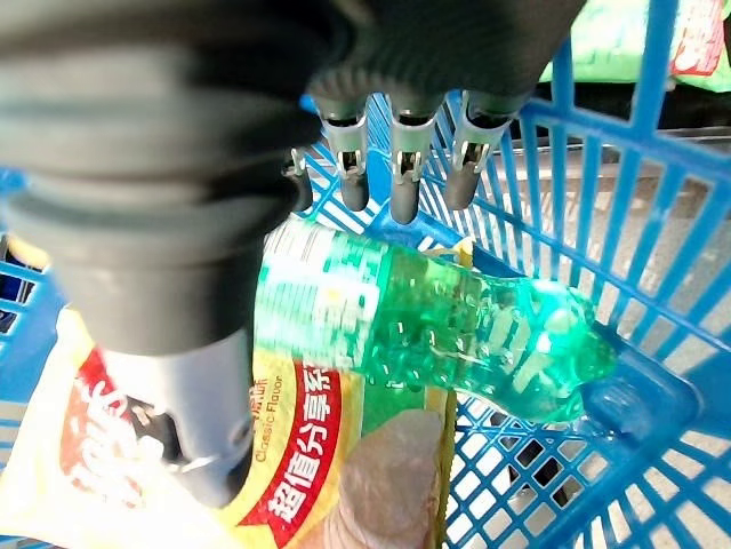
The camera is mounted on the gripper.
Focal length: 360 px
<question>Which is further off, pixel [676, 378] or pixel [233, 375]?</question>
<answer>pixel [676, 378]</answer>
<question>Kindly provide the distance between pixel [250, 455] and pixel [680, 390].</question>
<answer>16.6 centimeters</answer>
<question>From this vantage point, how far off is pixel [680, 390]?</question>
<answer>14.3 centimeters</answer>
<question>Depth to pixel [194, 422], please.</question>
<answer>6.5 centimeters</answer>
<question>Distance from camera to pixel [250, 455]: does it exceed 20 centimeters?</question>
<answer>no</answer>
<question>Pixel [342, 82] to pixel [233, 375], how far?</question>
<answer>5.8 centimeters</answer>
